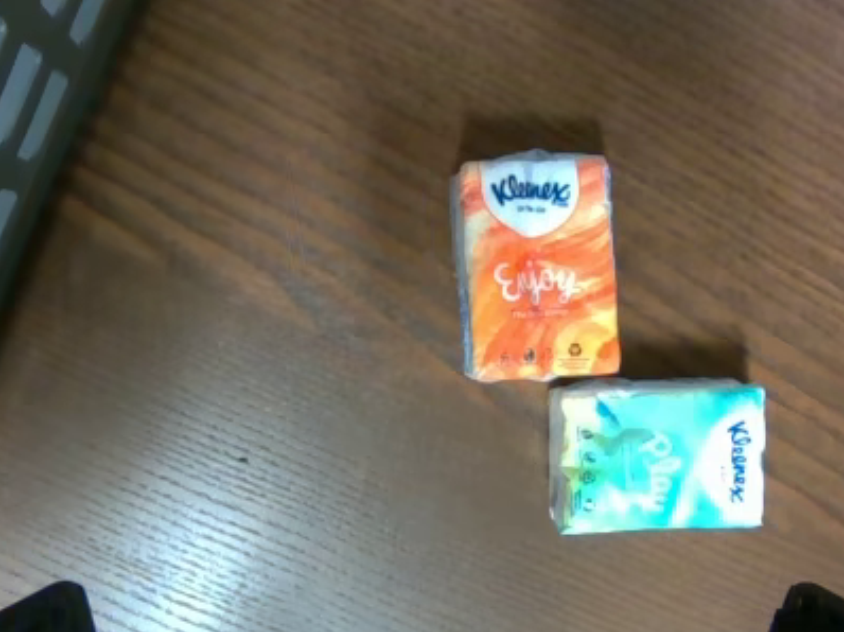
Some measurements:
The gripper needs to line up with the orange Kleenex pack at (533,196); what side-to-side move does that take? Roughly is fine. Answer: 4 cm right
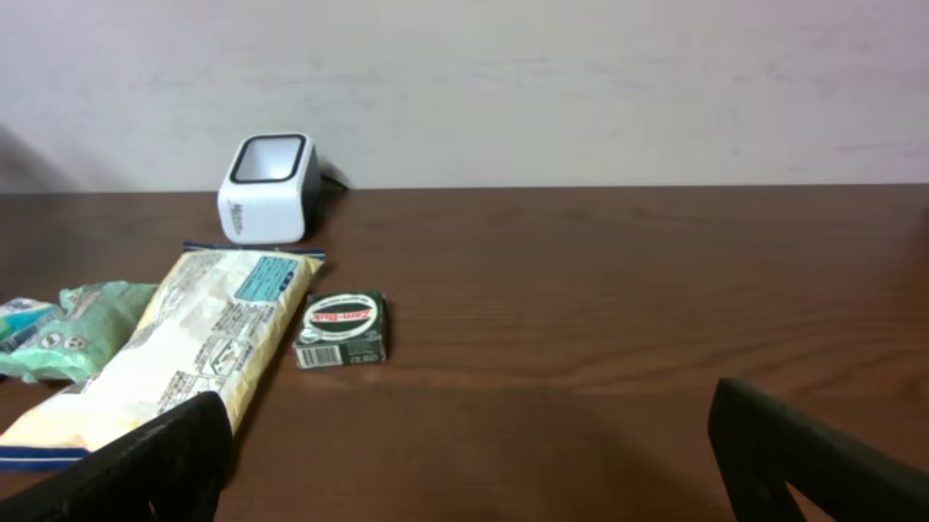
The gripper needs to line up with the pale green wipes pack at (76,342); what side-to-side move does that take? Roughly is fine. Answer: 27 cm left
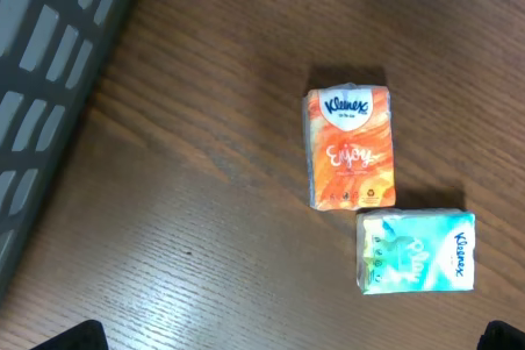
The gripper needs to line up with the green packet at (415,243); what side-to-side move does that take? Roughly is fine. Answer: 8 cm right
